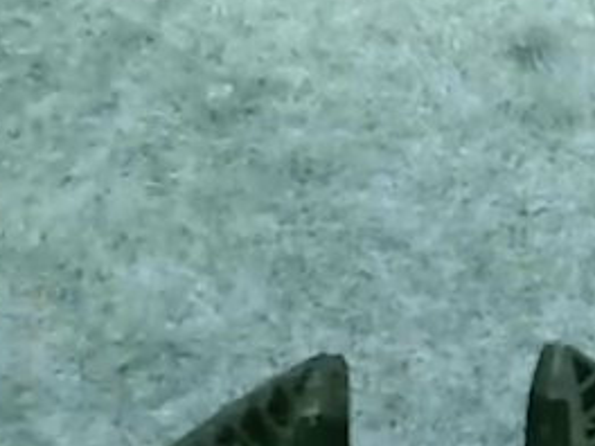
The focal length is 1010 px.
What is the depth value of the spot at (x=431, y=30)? The depth is 18.8 cm.
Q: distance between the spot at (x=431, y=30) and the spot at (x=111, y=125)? About 6.0 cm apart.
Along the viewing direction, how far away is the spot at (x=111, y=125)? Close to 17.8 cm.
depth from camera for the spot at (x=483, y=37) Its depth is about 18.8 cm.
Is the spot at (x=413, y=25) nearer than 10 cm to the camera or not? no
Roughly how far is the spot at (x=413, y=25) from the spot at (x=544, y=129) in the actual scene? roughly 3.1 cm
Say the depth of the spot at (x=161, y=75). About 18.2 cm.
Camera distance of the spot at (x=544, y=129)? Depth: 18.3 cm.
